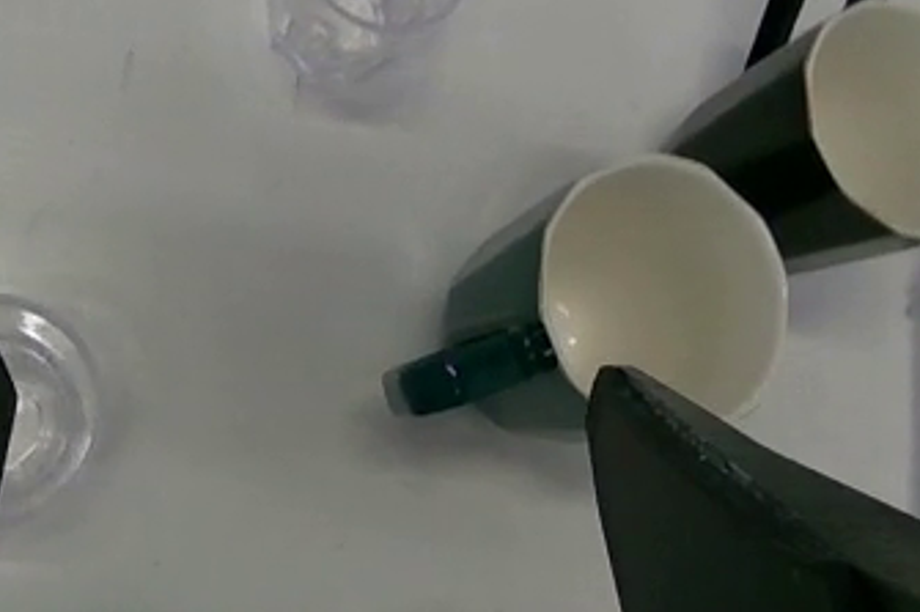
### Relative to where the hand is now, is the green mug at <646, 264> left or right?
Looks like right.

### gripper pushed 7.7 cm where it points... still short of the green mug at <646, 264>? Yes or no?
yes

